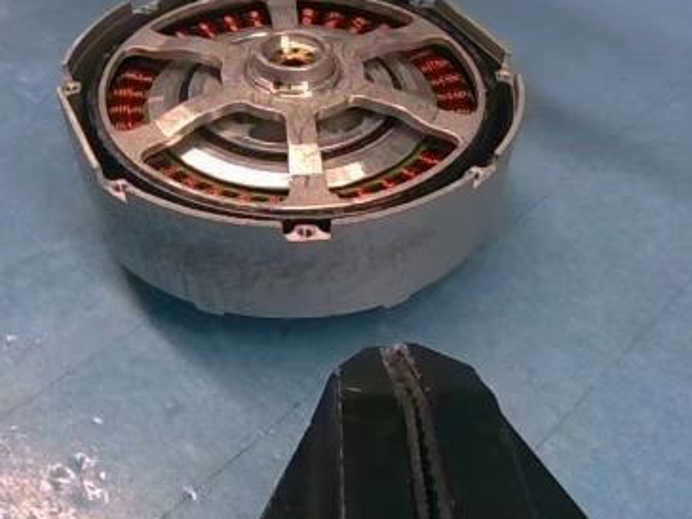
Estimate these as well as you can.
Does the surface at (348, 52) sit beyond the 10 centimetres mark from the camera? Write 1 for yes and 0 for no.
1
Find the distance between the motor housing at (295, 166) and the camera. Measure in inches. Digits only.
5.6
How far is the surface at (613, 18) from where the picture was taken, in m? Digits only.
0.251
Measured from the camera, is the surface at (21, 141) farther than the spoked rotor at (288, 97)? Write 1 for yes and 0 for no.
1
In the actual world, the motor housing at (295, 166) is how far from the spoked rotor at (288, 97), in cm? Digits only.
1.9
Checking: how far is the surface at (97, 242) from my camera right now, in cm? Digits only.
17.1
